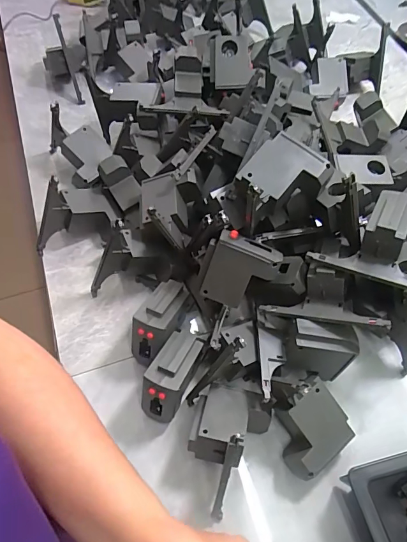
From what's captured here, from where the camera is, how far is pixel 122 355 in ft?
1.683

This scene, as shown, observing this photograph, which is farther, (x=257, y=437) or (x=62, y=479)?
(x=257, y=437)

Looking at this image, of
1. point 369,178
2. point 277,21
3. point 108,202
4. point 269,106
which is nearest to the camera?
point 269,106

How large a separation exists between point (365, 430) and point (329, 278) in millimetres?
187

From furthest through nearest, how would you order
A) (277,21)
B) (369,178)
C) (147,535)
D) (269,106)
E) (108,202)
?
(277,21) → (108,202) → (369,178) → (269,106) → (147,535)

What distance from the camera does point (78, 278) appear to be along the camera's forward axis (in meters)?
0.578

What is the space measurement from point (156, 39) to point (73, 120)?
0.252 meters

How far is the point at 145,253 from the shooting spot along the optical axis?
1.714 ft

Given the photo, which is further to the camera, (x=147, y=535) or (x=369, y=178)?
(x=369, y=178)

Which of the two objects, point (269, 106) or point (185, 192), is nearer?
point (269, 106)

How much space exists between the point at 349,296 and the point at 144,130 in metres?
0.407

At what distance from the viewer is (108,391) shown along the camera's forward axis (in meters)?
0.484

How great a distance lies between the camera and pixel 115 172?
580mm

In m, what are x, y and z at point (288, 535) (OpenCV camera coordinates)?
(0.089, 0.278, 0.410)

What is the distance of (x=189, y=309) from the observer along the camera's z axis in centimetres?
53.4

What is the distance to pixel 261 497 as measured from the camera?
429 mm

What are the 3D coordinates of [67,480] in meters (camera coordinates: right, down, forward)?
(-0.089, 0.137, 0.259)

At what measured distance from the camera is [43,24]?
972mm

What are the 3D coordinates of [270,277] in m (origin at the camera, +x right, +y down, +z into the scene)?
(0.076, 0.007, 0.446)

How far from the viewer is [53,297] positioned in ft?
1.846

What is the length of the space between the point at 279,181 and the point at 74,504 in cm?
34.0

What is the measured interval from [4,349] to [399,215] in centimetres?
38.1

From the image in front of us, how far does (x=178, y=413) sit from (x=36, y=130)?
609mm
